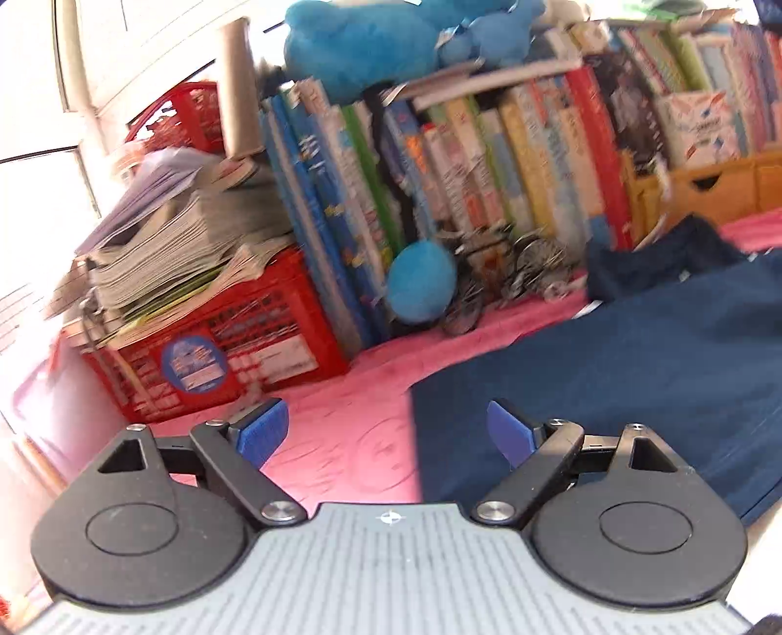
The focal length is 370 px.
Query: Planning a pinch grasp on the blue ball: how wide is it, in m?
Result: Around 0.065 meters across.
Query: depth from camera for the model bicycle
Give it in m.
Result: 0.360 meters, roughly.
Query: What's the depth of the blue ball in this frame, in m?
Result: The camera is 0.330 meters from the blue ball.
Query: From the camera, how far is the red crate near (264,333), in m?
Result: I'd say 0.369 meters.
